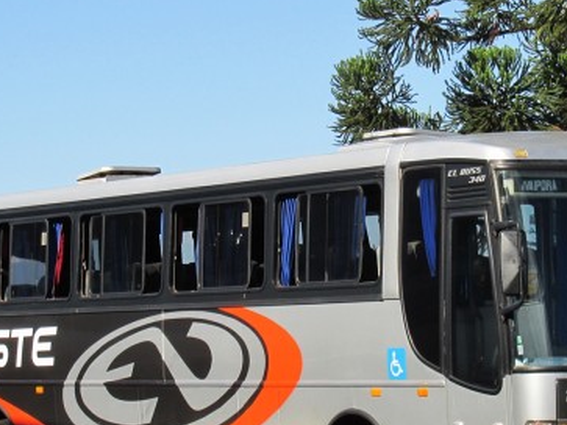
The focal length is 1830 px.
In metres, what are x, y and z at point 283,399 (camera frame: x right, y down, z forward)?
(0.00, 1.60, 15.68)

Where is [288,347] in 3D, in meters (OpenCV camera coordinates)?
(0.04, 1.16, 15.63)

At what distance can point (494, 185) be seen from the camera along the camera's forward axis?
1368 centimetres

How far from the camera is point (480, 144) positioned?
1393cm

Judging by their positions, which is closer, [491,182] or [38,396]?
[491,182]

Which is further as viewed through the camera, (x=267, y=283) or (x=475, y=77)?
(x=475, y=77)

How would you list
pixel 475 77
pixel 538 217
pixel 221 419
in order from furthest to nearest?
pixel 475 77 > pixel 221 419 > pixel 538 217

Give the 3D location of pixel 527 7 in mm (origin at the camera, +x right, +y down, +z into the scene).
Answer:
(3416, -2879, 25617)

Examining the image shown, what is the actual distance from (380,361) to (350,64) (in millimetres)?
12451

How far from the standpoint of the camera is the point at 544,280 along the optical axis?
43.8 feet

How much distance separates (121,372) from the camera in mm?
17780

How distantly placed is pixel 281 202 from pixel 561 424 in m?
3.81

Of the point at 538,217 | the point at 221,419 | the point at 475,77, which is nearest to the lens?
the point at 538,217

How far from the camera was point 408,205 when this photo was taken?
14.5 metres

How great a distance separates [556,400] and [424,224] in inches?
77.1

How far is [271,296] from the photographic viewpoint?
15.8 m

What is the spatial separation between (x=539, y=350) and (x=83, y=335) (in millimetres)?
6410

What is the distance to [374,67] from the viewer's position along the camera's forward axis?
87.1ft

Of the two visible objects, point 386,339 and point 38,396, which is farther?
point 38,396

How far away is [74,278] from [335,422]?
447 cm

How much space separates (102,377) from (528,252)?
600cm

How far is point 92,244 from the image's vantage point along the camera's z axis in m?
18.4

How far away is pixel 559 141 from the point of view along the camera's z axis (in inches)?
555
